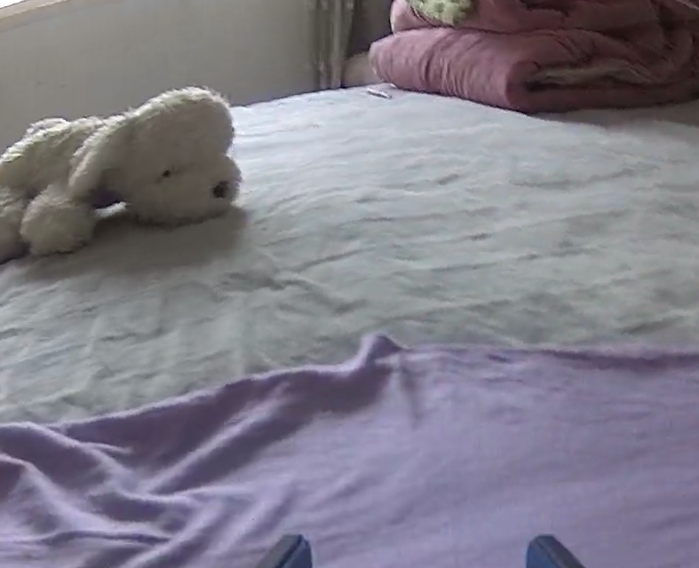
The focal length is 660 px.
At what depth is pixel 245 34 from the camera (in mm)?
2452

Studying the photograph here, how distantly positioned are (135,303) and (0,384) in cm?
10.6

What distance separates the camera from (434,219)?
49.9 cm

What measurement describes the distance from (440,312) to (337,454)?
0.132 metres

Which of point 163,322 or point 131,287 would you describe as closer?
point 163,322

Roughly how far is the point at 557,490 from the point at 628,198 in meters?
0.395

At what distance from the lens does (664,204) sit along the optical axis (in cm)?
49.9

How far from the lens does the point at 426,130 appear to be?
3.002ft

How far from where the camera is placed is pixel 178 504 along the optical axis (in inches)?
7.97

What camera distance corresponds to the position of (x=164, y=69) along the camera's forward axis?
241.8cm

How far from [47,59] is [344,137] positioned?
1.908 meters

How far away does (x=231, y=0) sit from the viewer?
240.8cm

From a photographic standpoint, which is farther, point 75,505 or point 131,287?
point 131,287

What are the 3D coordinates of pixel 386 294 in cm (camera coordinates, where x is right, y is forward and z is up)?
(2.0, 36.5, -0.6)

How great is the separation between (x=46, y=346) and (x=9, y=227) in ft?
0.814

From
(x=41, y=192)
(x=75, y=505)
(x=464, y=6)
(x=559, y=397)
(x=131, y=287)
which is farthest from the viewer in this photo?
(x=464, y=6)

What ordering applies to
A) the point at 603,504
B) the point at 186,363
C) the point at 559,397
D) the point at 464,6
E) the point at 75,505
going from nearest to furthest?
the point at 603,504, the point at 75,505, the point at 559,397, the point at 186,363, the point at 464,6

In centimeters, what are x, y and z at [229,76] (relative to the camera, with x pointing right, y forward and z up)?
(-47.2, 248.2, 81.5)

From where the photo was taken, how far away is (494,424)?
0.231 m

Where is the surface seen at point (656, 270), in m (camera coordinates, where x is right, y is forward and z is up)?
(0.180, 0.365, 0.013)

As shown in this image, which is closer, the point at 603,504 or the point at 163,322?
the point at 603,504

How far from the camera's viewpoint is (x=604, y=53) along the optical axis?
104.4 centimetres

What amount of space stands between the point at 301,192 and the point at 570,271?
0.311 meters
